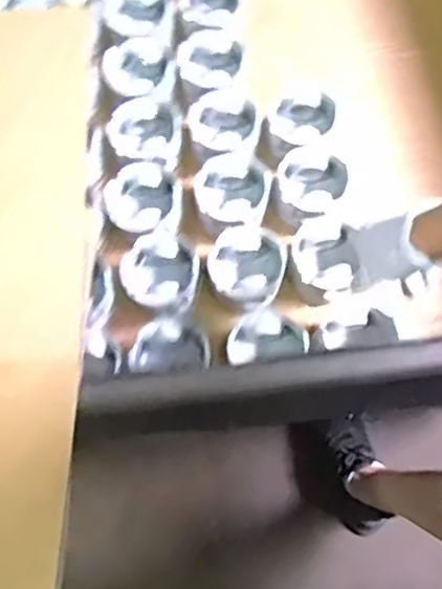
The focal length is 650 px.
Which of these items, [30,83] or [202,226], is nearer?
[30,83]

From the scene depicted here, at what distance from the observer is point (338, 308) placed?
842 millimetres

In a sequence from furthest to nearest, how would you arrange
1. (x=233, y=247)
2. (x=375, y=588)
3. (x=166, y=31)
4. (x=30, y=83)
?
1. (x=375, y=588)
2. (x=166, y=31)
3. (x=233, y=247)
4. (x=30, y=83)

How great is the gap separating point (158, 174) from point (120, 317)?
19.3 cm

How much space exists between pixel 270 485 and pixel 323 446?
0.116 metres

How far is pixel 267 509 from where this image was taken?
46.15 inches

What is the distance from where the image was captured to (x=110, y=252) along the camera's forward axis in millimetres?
875

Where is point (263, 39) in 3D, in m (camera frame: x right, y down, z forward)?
(0.059, -0.354, 0.903)

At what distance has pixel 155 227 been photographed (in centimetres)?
84.5

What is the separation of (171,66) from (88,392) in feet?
1.708

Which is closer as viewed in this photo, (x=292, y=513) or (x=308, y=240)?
(x=308, y=240)

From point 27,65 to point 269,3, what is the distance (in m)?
0.398

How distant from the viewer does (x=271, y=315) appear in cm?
79.1

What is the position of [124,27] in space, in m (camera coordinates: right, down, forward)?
(-0.141, -0.389, 0.947)

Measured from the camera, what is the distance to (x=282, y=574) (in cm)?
112.3

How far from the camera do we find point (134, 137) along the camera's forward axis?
0.904 m

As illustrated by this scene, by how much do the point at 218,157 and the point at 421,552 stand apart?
761 millimetres

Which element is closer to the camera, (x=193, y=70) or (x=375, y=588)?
(x=193, y=70)

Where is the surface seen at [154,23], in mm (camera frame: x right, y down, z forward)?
(-96, -390, 934)

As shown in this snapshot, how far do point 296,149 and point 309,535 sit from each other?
677mm

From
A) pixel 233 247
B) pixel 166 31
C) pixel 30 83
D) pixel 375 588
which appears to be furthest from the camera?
pixel 375 588

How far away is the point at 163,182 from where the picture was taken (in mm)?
844

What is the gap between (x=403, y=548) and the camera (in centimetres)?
113.5
